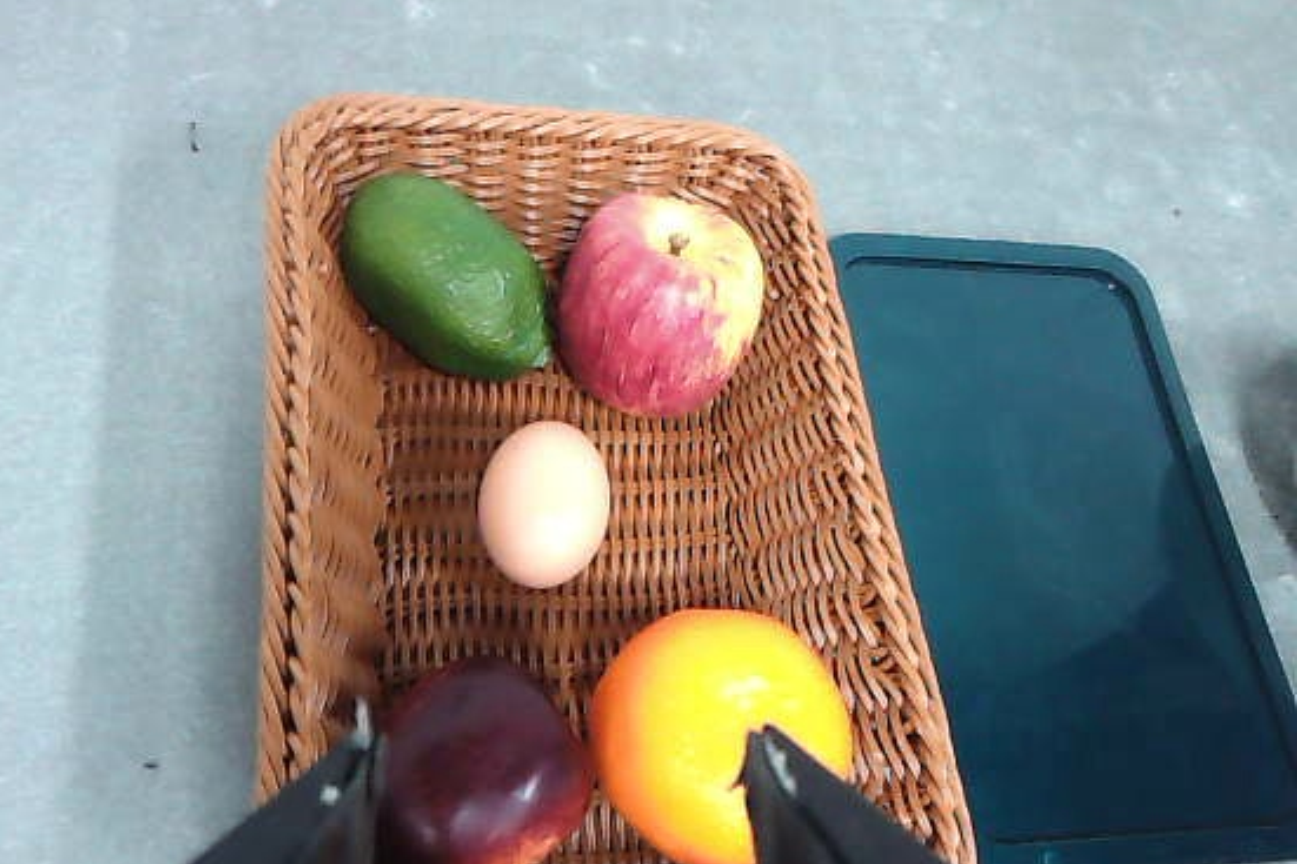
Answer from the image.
What's the distance to the wicker basket from the camera position, in millimeters? Just the number.
316

What's the distance to the green avocado from the camera position, in millimeters? Just the number.
358

What's the distance to the red-yellow apple from the camera position, in millimeters? Just the number.
350

What's the distance to the tan egg from the camera position, in millimeters? Just the number.
343

What's the distance to the dark purple fruit from the camera position, in millimeters? Just the number.
282

How far should the jaws open to grab the green avocado, in millimeters? Just the number.
55

Length of the green avocado (longest side), in millimeters? Just the number.
87

